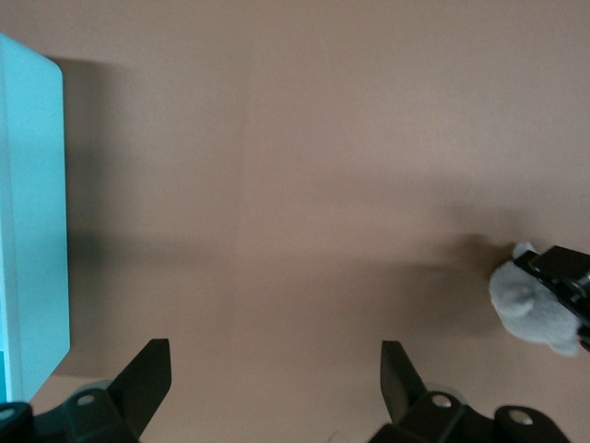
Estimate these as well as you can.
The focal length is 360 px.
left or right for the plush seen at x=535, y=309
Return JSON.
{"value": "right"}
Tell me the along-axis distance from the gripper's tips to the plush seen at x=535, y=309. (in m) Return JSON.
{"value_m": 0.171}
